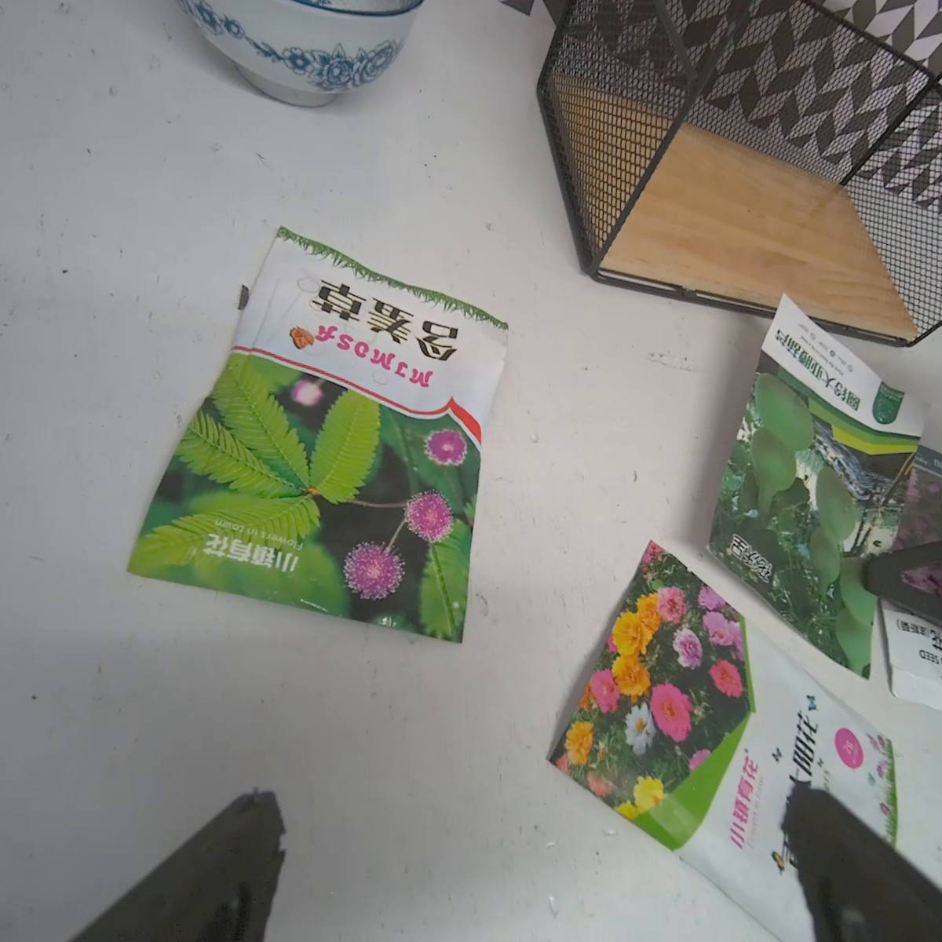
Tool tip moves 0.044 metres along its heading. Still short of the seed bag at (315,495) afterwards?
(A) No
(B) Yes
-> (B) Yes
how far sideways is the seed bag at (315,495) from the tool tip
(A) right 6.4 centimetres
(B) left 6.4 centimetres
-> (B) left 6.4 centimetres
